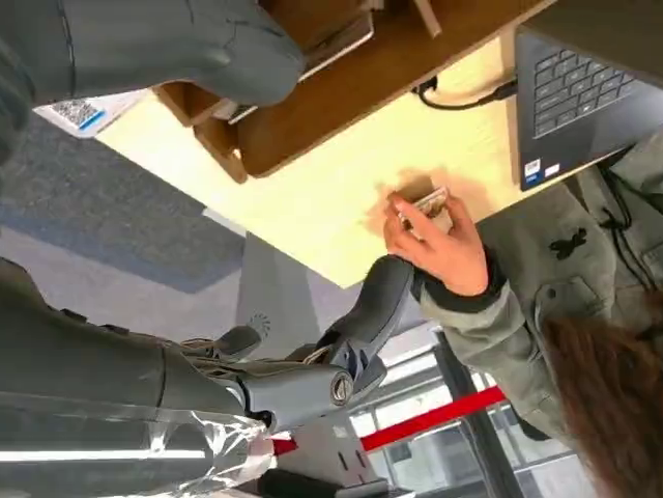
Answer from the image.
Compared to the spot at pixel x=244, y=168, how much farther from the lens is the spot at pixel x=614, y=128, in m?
0.295

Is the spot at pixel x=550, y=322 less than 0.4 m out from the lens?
no

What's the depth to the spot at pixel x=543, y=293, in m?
0.726

